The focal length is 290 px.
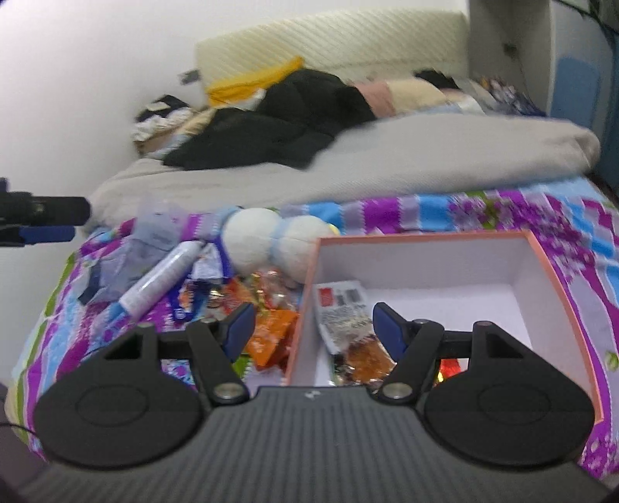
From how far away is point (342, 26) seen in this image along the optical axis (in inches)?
55.77

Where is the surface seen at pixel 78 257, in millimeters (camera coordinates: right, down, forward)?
(-733, 56, 670)

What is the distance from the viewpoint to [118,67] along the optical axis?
1327 mm

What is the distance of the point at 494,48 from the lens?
53.87 inches

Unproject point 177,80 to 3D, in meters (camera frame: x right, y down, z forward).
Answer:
(-1.017, -1.188, 1.725)

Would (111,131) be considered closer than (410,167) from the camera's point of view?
No

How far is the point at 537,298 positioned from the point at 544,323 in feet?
0.137

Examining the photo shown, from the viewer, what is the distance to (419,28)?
1367mm

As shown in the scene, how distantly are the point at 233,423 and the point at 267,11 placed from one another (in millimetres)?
2087

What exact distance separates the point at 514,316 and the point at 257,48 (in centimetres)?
190.2

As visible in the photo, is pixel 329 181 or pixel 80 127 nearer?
pixel 329 181

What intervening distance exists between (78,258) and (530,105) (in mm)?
2439

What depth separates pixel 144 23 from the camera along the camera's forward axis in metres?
1.388

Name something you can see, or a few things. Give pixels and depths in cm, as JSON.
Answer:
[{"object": "box", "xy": [542, 255], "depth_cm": 31.2}]

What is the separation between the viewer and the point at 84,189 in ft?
3.856

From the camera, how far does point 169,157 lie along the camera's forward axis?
86.5 cm

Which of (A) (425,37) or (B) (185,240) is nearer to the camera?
(B) (185,240)

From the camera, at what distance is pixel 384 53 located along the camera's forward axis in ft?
4.926
